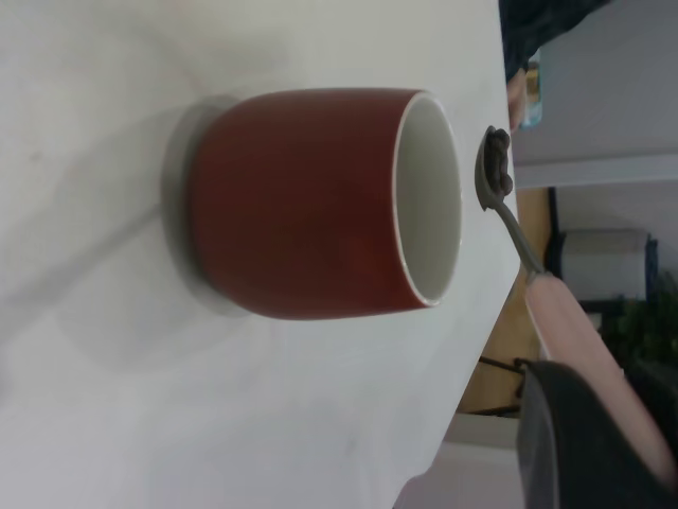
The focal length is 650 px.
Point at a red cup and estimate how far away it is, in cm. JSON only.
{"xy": [307, 202], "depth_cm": 22.0}
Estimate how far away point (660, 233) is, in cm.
408.0
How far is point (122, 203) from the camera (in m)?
0.227
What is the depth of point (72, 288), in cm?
20.8
